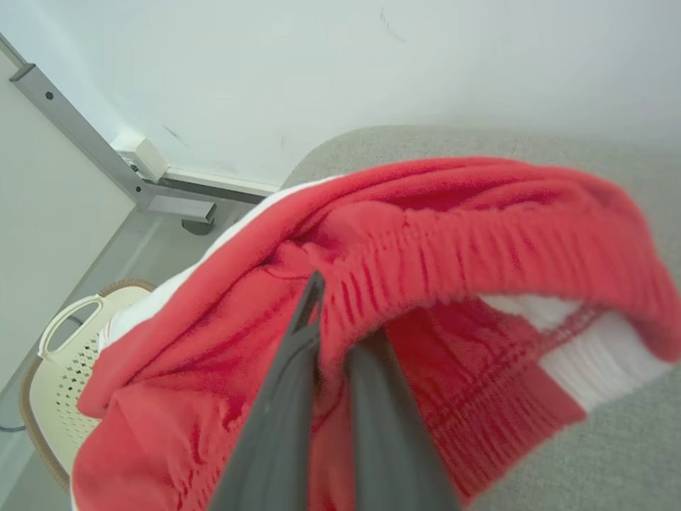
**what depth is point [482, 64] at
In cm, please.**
34.7

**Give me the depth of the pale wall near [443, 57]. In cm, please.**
35.6

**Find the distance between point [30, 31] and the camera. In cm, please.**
51.8

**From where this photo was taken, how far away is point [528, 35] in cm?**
31.5

